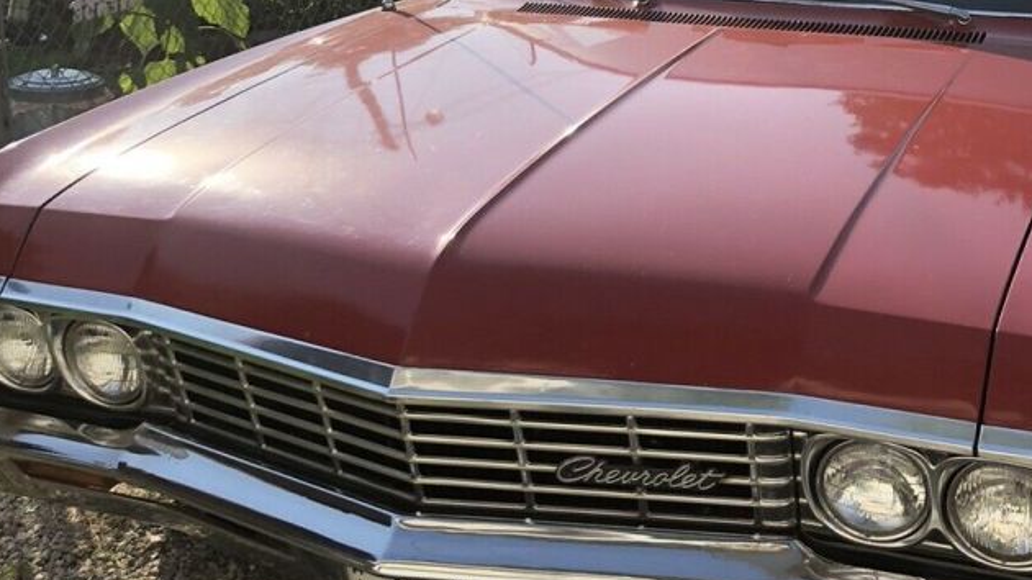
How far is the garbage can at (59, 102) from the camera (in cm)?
488.7
